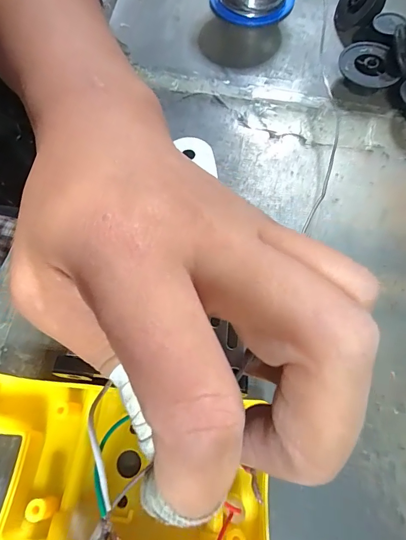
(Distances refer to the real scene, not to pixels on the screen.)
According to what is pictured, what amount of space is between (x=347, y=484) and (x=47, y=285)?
0.152 metres

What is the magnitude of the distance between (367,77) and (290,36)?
6.9 centimetres

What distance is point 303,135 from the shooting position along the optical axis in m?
0.223

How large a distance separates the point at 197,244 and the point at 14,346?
0.142m

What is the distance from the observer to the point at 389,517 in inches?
6.50

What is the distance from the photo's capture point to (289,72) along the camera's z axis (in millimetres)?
240

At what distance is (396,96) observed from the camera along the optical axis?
222 millimetres

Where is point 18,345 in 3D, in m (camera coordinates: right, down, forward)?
(-0.092, 0.037, 0.186)

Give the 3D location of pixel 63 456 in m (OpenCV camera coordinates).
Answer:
(-0.061, 0.080, 0.167)

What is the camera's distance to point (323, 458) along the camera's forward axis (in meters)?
0.075

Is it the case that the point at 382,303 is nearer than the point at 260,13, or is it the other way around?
the point at 382,303

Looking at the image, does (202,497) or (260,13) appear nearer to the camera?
(202,497)

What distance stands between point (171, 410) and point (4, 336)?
0.149 meters

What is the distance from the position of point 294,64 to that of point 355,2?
5.6 centimetres

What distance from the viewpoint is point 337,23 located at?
0.806 ft

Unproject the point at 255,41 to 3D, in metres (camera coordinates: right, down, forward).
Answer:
(0.038, -0.165, 0.251)

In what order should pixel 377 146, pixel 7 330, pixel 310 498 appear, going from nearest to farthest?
pixel 310 498
pixel 7 330
pixel 377 146

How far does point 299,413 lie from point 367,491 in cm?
12.6

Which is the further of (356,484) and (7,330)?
(7,330)

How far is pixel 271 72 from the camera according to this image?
239 mm

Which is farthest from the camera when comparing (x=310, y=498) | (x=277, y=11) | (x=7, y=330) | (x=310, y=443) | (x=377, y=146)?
(x=277, y=11)

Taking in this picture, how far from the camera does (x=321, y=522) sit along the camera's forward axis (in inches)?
6.43

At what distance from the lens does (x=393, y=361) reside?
0.182 m
